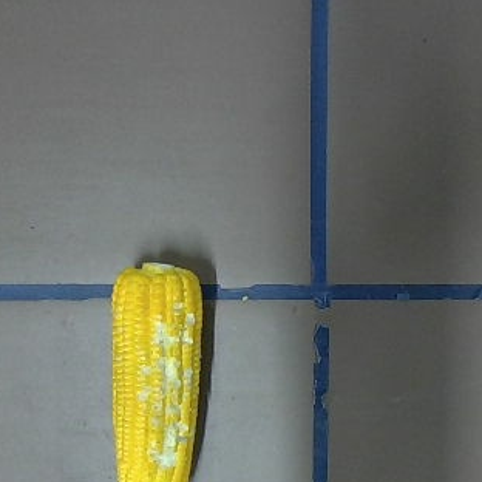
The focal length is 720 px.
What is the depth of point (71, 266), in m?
0.44
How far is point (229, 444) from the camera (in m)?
0.47
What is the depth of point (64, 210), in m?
0.43
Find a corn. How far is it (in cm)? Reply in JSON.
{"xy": [158, 295], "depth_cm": 40.2}
